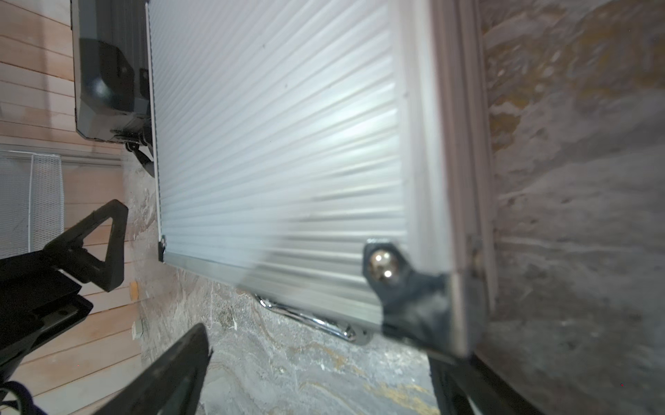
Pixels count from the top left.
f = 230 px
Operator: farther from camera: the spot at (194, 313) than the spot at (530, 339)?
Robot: Yes
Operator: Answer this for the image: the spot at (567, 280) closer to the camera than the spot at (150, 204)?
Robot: Yes
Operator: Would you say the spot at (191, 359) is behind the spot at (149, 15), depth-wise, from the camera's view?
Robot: No
